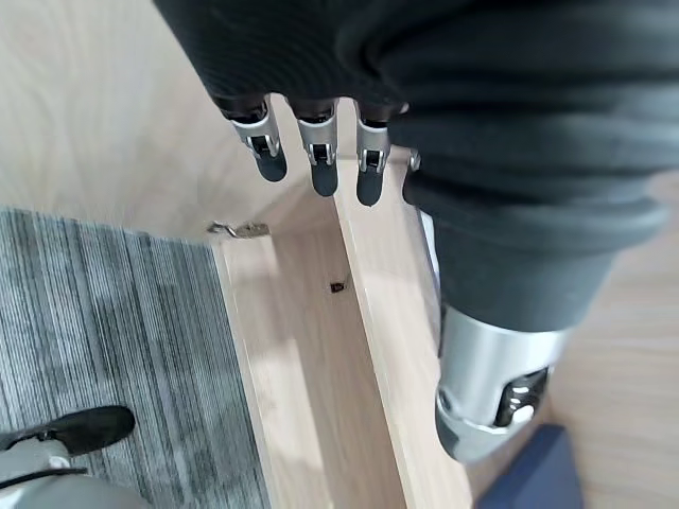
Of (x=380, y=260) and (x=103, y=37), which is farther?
(x=380, y=260)

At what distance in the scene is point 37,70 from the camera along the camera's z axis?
25.0cm

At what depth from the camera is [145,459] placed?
579mm

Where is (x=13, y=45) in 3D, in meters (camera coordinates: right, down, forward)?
(-0.233, -0.159, 0.227)

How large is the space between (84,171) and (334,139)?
1.302 feet

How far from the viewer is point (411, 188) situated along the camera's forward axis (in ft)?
0.220

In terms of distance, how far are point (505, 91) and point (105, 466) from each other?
0.735 m

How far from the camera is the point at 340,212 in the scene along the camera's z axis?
0.362 meters

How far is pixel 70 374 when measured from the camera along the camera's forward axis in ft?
1.767

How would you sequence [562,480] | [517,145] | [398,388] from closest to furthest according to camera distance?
[517,145], [398,388], [562,480]

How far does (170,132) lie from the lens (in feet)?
1.050

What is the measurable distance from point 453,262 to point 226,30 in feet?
0.206

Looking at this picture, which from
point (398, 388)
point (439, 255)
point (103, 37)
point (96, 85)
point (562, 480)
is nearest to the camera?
point (439, 255)

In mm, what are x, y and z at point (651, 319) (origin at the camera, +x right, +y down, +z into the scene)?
(406, 63, 442)

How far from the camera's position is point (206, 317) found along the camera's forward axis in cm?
67.8

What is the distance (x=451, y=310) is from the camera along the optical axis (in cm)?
7.1

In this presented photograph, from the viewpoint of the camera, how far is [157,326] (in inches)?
24.60

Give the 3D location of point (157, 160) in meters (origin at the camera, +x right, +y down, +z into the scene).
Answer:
(-0.210, -0.125, 0.372)

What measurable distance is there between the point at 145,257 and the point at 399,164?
0.507m

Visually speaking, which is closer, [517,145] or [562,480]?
[517,145]

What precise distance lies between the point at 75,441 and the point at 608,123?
706mm

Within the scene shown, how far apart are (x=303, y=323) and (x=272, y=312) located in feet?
0.254

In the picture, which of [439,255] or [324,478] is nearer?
[439,255]
